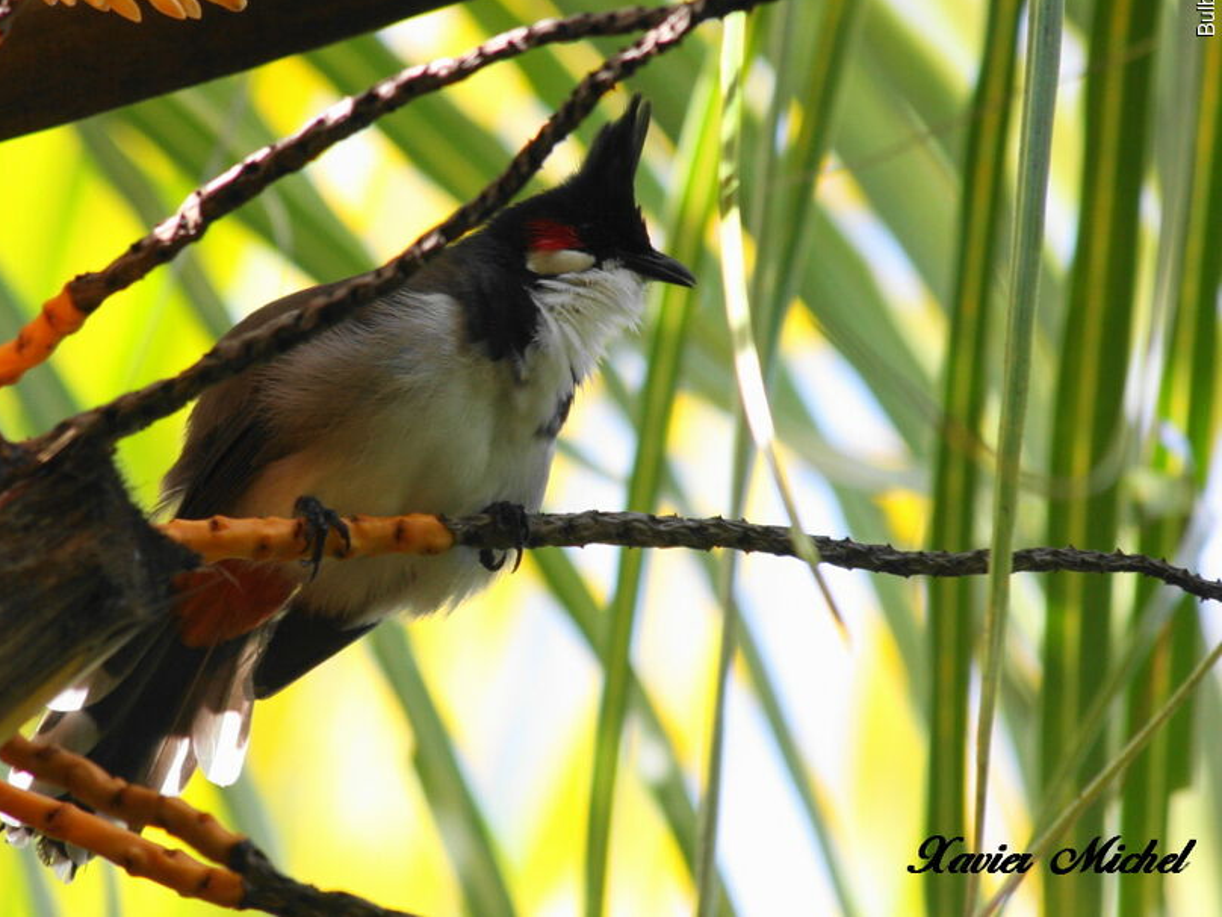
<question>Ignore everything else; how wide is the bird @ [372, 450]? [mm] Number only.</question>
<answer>73</answer>
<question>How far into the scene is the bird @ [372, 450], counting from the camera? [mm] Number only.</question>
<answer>533</answer>
